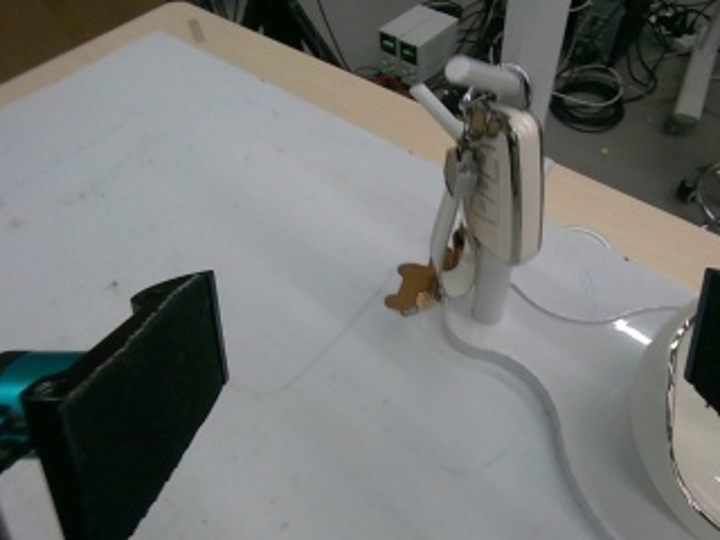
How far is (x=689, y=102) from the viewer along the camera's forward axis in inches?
50.08

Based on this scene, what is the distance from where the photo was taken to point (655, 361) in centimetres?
21.6

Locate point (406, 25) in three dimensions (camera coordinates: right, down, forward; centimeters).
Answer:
(14.4, -75.1, 149.0)

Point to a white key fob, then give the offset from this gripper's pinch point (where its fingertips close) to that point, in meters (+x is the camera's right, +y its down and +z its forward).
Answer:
(514, 185), offset (0.038, -0.037, 0.064)

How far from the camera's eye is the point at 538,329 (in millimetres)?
304

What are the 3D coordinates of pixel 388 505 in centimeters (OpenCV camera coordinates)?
(1.6, 13.0, 26.9)

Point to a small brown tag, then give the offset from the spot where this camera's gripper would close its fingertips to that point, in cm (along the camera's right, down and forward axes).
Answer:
(412, 289), offset (1.7, 0.6, 21.5)

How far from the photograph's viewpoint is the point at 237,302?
1.184 ft

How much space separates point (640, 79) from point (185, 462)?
167.3 cm

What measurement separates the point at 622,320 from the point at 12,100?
66.4 cm

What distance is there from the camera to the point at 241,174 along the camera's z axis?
44.2 cm

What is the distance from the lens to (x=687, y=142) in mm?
1275

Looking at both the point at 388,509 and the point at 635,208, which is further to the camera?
the point at 635,208

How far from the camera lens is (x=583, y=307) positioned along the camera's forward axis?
320 millimetres

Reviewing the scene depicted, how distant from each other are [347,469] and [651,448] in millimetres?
160

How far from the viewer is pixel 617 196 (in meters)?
0.404

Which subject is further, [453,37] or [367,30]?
[367,30]

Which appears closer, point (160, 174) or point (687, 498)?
point (687, 498)

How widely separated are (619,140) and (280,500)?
138.3 cm

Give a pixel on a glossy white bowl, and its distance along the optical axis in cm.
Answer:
(662,433), 19.8 cm
